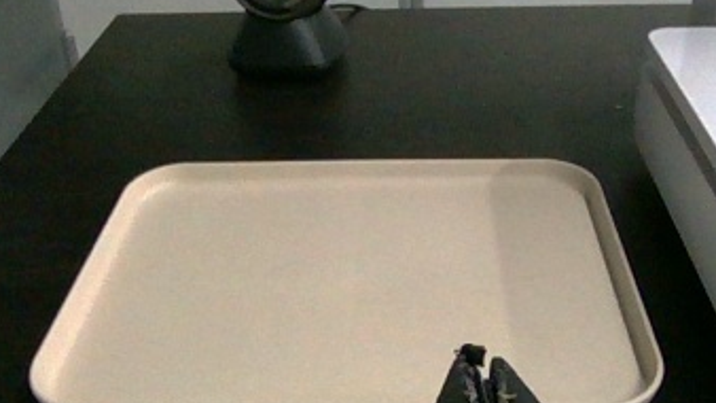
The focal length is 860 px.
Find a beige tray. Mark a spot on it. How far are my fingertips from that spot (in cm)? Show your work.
Where the fingertips would meet: at (477, 385), depth: about 10.0 cm
Beige tray: at (242, 289), depth: about 47.6 cm
Forward = object depth - fingertip depth = 47.6 - 10.0 = 37.6 cm
Right of the fingertips: about -9.8 cm
Down from the fingertips: about 3.2 cm
Distance = sqrt(forward^2 + right^2 + down^2) = sqrt(37.6^2 + (-9.8)^2 + 3.2^2) = 39.0 cm
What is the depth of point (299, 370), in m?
0.42
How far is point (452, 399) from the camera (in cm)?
8.9
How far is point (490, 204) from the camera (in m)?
0.54
